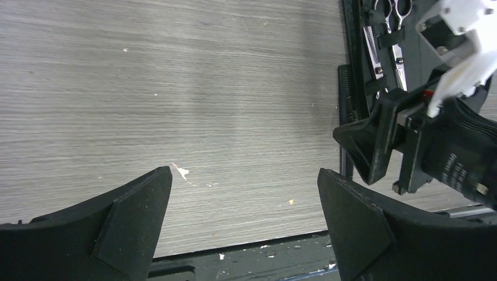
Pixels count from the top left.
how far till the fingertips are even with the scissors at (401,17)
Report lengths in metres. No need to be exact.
0.23 metres
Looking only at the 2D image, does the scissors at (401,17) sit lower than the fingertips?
no
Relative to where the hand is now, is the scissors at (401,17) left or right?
right
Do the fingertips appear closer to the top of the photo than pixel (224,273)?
yes
